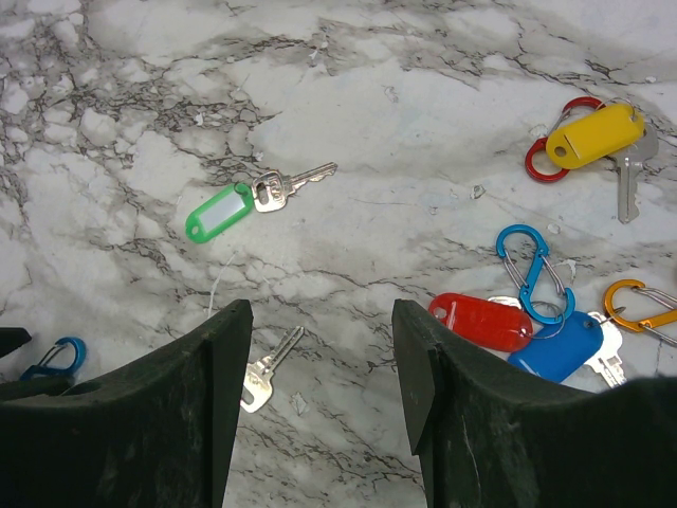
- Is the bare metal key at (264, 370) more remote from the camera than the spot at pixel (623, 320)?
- yes
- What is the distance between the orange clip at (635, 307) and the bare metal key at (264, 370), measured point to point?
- 0.183 meters
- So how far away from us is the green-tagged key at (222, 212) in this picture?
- 0.251 meters
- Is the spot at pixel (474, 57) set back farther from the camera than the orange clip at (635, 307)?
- yes
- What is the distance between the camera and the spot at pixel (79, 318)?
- 0.262 meters
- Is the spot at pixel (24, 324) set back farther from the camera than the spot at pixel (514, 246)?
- yes
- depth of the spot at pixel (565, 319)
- 0.190 meters
